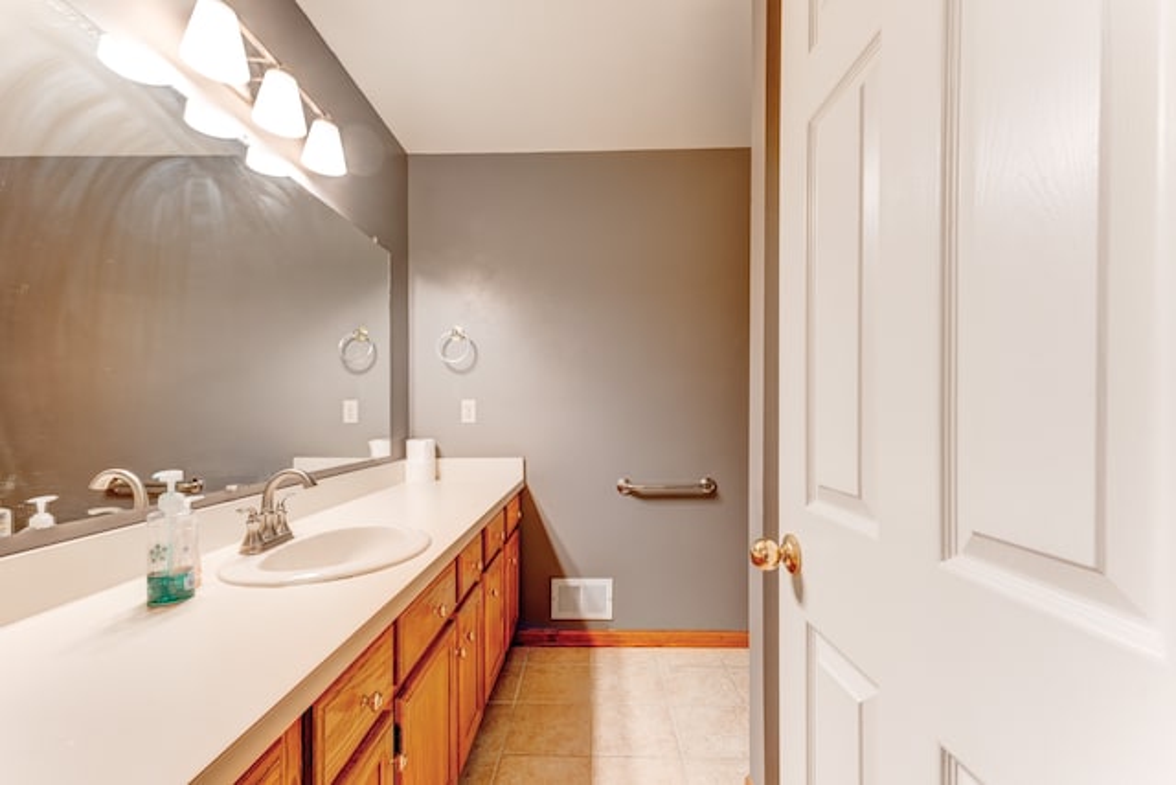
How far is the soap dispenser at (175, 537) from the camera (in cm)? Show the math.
Edge pixels: (171, 469), (171, 605)
Physical span ≈ 24.3 cm
Span in pixels = 605 − 469 = 136 px
Focal length ≈ 480 px
Depth = focal length × physical span ÷ span in pixels = 480 × 24.3 ÷ 136 = 85.8 cm
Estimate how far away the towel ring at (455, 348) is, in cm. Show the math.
Edge pixels: (457, 326), (457, 370)
Physical span ≈ 22.6 cm
Span in pixels = 370 − 326 = 44 px
Depth = focal length × physical span ÷ span in pixels = 480 × 22.6 ÷ 44 = 246.5 cm
